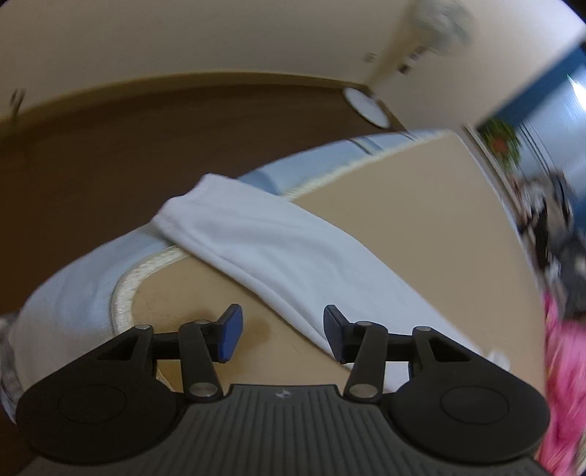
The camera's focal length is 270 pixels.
<question>Of the point at <283, 87> and the point at <100, 58>, is the latter farther from the camera? Reply YES or NO.</question>
<answer>NO</answer>
<question>Of the point at <178, 108> and the point at <203, 264>, is the latter farther from the camera? Reply YES or NO.</question>
<answer>NO</answer>
<question>Of the point at <210, 55> and the point at <187, 274>, is the latter farther from the camera? Reply YES or NO.</question>
<answer>NO</answer>
<question>How far does the camera sit from the point at <511, 235>? Roughly is fine. Write numbers in words.</question>
<answer>Ninety-seven centimetres</answer>
<question>How far is the point at <203, 264> located from the point at <511, 235>? Roughly is fine. Write numbers in words.</question>
<answer>One hundred thirty-seven centimetres</answer>
<question>Could you work out the distance between the point at <100, 58> and the point at <187, 274>? Roughly is fine. Write numbers in words.</question>
<answer>One hundred six centimetres</answer>
